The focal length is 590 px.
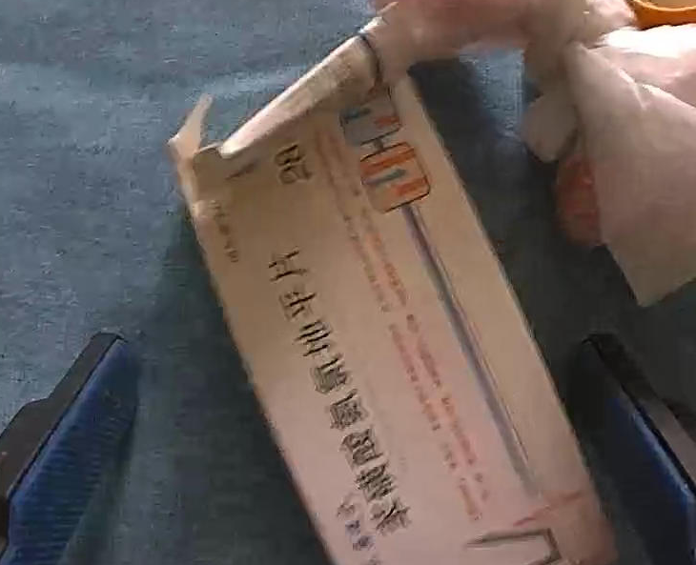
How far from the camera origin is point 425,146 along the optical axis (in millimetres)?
110

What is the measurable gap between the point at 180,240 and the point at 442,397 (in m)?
0.063

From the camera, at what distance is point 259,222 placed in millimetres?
109

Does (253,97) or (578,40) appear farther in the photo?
(253,97)

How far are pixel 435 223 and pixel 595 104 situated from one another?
0.121ft

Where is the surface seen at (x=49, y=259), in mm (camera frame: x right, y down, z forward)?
(-68, -3, 121)

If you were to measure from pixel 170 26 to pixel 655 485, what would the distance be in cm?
14.2

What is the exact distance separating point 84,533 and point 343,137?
104 mm

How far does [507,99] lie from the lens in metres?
0.128

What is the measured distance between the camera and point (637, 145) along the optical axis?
8.8 centimetres

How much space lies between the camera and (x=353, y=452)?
0.342 ft

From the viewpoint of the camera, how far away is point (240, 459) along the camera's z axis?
0.117m

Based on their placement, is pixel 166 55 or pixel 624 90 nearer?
pixel 624 90

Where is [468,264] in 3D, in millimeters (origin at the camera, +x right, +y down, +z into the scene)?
(22, -3, 107)

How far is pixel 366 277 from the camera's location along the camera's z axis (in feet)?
0.351

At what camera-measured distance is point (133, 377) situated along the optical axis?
11.6 cm

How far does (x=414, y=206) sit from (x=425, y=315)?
0.067ft

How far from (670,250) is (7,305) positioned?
13.6 centimetres

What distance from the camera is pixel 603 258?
124 millimetres

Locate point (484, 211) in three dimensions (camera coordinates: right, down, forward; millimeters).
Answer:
(30, -15, 125)
